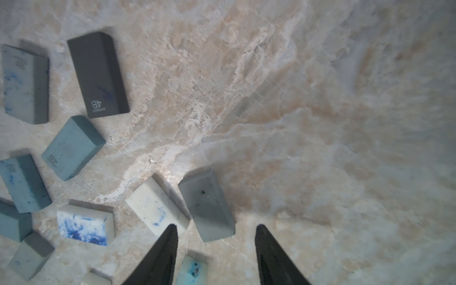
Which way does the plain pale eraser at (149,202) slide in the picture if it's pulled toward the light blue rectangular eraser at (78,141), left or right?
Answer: left
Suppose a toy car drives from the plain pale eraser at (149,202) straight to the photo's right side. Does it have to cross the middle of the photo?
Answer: yes
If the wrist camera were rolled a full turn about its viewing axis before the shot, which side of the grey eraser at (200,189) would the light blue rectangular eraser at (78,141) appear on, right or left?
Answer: left
